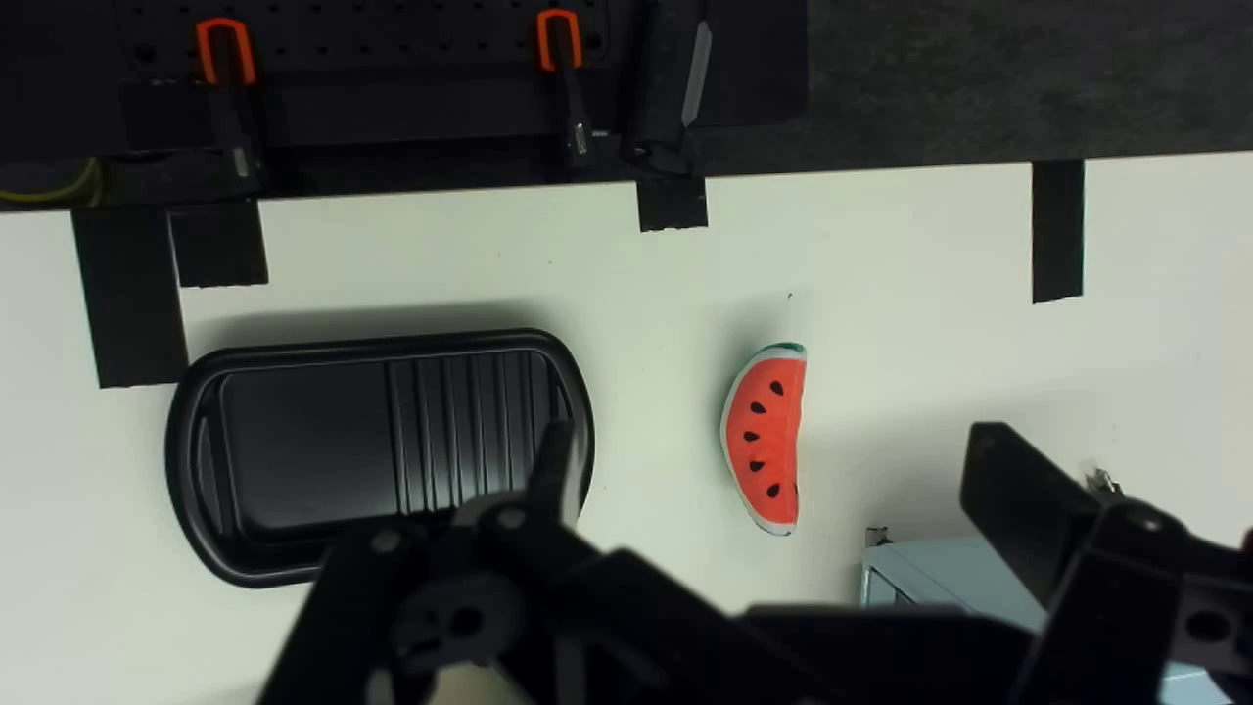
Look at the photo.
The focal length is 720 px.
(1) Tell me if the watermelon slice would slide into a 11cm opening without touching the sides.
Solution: yes
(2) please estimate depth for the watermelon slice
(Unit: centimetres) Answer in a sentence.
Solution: From the viewpoint of this photo, the watermelon slice is 49.9cm away.
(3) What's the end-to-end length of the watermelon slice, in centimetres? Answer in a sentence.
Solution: Along its longest axis, the watermelon slice measures 12.6cm.
